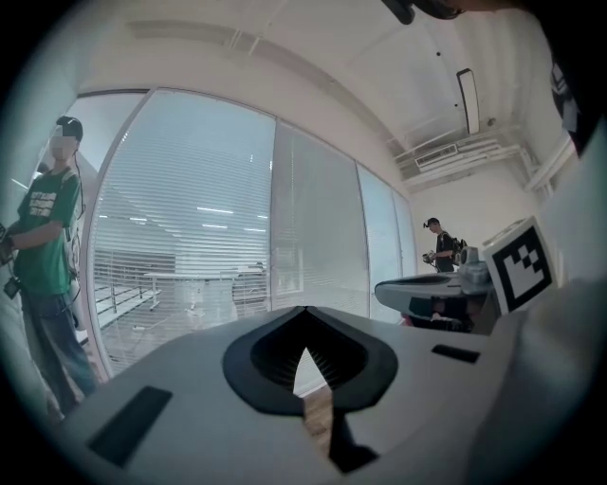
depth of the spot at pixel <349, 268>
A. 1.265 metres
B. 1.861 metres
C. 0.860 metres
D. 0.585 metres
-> A. 1.265 metres
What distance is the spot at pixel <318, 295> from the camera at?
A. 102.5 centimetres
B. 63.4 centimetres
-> A. 102.5 centimetres
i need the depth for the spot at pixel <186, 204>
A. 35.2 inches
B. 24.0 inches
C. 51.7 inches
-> B. 24.0 inches
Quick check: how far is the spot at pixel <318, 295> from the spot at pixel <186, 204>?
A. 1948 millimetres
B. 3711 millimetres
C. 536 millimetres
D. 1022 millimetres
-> D. 1022 millimetres
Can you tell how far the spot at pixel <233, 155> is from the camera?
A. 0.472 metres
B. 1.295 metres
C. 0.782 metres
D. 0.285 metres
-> C. 0.782 metres
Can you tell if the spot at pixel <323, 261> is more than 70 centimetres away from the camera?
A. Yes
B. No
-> A. Yes
